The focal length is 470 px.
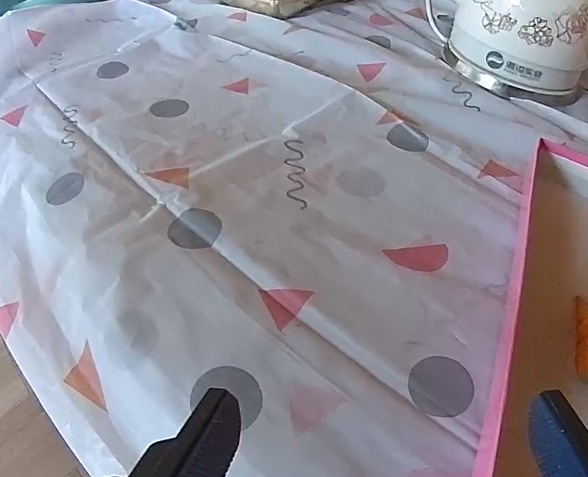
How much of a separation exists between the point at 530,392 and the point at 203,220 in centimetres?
18.8

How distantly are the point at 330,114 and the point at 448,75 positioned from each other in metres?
0.137

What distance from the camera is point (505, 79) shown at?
0.398 meters

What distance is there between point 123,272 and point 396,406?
0.483 feet

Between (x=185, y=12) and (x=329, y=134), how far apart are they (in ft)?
0.998

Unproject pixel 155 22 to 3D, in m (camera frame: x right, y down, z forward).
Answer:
(-0.163, -0.239, 0.473)

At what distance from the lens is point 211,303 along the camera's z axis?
218 mm

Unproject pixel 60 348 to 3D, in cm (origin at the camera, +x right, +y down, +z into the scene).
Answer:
(-12.1, 5.3, 21.5)

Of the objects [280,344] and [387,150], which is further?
[387,150]

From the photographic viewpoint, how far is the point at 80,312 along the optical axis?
0.221m

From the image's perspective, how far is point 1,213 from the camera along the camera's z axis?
269mm

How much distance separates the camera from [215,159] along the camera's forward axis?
29.9cm

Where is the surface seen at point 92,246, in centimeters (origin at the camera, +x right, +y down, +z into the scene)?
(-11.1, 0.3, 24.1)

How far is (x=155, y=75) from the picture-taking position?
1.270ft

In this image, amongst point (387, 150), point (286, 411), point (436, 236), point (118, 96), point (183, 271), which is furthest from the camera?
point (118, 96)

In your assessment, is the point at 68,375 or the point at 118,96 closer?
the point at 68,375

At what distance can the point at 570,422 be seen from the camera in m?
0.085

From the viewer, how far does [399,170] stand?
303 millimetres

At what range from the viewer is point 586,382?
18.7 cm

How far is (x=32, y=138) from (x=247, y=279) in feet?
0.720

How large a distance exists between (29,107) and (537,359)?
0.410 metres

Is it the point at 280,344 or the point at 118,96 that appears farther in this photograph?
the point at 118,96

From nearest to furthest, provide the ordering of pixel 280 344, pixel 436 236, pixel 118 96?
pixel 280 344, pixel 436 236, pixel 118 96
